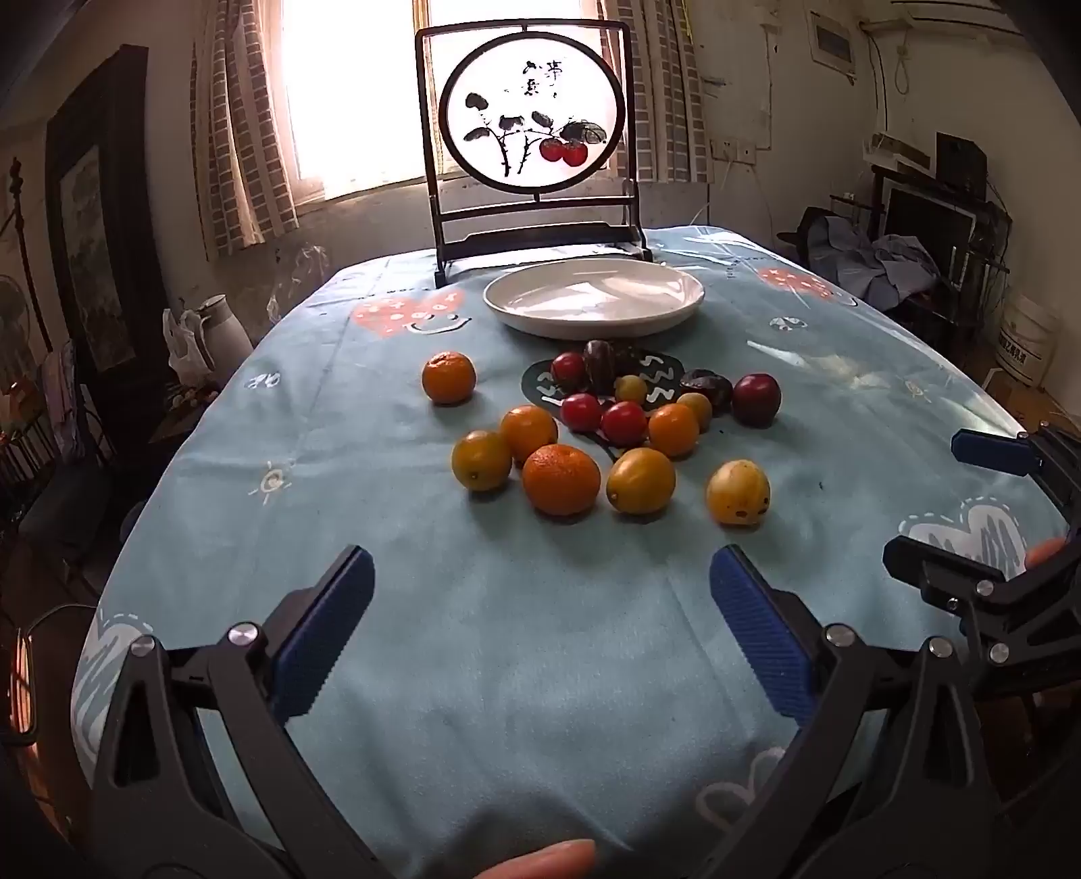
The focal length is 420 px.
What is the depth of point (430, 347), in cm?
42.3
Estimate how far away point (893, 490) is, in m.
0.210
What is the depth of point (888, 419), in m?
0.266
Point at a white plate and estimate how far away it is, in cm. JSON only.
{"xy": [594, 297], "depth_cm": 49.6}
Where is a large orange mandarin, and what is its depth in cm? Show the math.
Position in the image: (673, 425)
Edges: (670, 403), (676, 457)
Apparent span = sqrt((676 - 670)^2 + (457 - 403)^2) = 54 px
Actual span: about 3.5 cm
Distance = focal length * actual span / apparent span = 420 * 3.5 / 54 = 27.2 cm
